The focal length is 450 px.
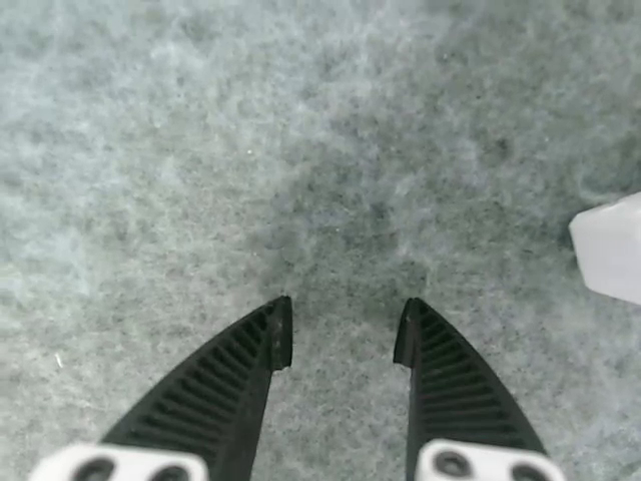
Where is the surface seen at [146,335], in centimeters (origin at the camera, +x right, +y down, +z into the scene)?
(-4.8, 2.8, 12.9)

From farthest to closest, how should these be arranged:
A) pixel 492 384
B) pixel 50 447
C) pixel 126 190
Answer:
1. pixel 50 447
2. pixel 126 190
3. pixel 492 384

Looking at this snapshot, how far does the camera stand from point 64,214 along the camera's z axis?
0.394 feet

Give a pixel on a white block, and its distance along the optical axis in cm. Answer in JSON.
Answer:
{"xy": [609, 258], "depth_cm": 10.7}

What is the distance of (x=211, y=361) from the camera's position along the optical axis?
98 mm

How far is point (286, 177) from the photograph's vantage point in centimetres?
11.8

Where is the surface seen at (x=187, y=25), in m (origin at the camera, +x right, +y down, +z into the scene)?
(-0.030, -0.049, 0.107)

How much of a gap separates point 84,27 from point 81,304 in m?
0.071

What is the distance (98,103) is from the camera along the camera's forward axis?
0.112 metres

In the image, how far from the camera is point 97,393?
0.439 ft

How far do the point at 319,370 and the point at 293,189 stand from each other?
5.4 centimetres

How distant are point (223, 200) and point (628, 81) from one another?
106mm

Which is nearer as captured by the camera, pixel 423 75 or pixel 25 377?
pixel 423 75

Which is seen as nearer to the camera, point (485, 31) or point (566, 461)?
point (485, 31)

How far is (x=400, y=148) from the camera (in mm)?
116

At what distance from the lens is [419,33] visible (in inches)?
4.26

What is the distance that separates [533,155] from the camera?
0.117 metres

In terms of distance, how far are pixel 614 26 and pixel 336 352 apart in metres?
0.109
